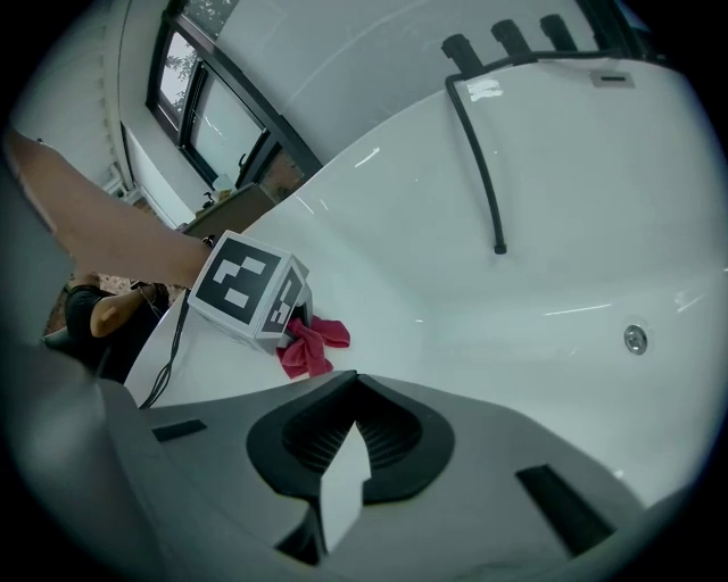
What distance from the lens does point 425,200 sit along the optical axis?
285 millimetres

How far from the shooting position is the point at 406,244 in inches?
14.09

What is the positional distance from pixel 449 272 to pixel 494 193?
0.592 feet

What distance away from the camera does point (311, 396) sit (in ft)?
0.241

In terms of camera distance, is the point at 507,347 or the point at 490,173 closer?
the point at 490,173

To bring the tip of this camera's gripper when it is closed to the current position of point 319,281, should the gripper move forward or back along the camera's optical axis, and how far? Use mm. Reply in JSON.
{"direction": "forward", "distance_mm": 253}

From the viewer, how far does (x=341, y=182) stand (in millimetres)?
331

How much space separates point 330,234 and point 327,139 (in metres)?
0.707

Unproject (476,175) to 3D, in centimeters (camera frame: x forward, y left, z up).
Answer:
(22.0, -19.0, 18.5)

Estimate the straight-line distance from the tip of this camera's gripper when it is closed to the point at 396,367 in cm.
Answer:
29.8

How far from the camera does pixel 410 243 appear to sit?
13.89 inches

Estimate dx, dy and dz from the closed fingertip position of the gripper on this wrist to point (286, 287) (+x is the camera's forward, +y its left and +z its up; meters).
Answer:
(0.013, 0.047, 0.054)

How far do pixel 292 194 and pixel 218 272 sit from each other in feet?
1.223

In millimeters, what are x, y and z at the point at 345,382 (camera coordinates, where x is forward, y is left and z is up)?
(93, 9, -55)

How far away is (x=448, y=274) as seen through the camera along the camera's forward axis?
35.3cm

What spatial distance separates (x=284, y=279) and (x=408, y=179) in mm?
287

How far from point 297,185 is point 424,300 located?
1.066 metres

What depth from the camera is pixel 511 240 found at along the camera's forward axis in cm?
24.8

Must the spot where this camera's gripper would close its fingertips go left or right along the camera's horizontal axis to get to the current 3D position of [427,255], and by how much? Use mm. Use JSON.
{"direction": "right", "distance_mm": 150}

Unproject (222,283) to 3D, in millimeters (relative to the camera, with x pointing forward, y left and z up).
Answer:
(95, 90, 3)

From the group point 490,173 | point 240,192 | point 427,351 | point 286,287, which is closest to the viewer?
point 286,287

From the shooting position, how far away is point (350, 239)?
0.401 metres

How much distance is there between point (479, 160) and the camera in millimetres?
193

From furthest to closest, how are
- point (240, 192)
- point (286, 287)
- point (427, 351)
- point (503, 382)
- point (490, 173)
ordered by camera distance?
1. point (240, 192)
2. point (427, 351)
3. point (503, 382)
4. point (490, 173)
5. point (286, 287)

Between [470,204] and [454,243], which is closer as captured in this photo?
[470,204]

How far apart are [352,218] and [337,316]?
22.0 cm
